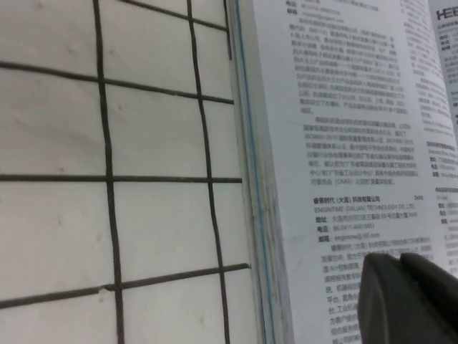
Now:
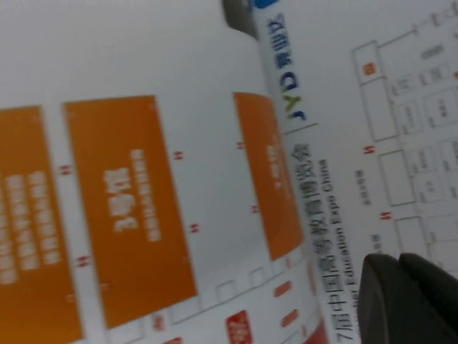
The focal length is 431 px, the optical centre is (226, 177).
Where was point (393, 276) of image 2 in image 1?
on the gripper
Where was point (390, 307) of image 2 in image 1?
on the gripper
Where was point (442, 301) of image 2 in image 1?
on the gripper
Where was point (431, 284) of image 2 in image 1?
on the gripper
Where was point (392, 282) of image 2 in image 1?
on the gripper
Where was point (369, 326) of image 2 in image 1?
on the gripper
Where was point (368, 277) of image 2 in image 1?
on the gripper
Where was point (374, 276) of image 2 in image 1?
on the gripper
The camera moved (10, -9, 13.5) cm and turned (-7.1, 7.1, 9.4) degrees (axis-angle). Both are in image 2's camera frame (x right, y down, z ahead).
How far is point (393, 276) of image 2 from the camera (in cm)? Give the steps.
In image 1: it moves with the camera, so can't triangulate
Depth by eye ≈ 9.5 cm
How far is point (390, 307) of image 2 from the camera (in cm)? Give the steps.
In image 1: it moves with the camera, so can't triangulate
Depth by eye ≈ 8.4 cm
